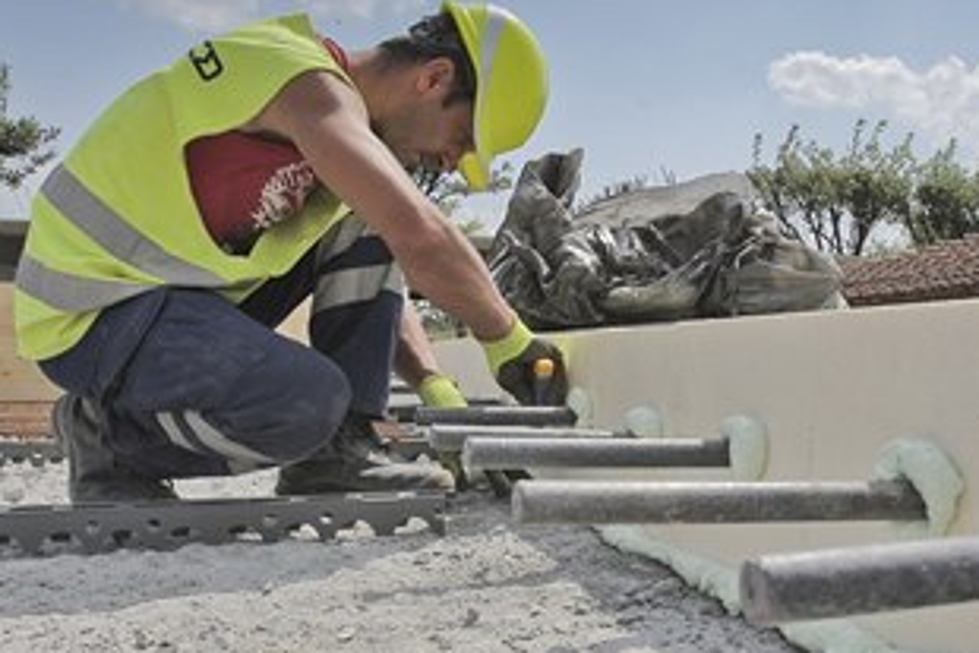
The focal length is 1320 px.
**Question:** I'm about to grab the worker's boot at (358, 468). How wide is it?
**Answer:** In reality, the worker's boot at (358, 468) is 0.13 m wide.

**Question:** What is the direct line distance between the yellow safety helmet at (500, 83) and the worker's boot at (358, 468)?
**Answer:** In the real scene, the yellow safety helmet at (500, 83) and the worker's boot at (358, 468) are separated by 0.67 m, point to point.

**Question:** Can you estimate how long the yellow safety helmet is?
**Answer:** In the real world, the longest dimension of the yellow safety helmet is about 0.27 m.

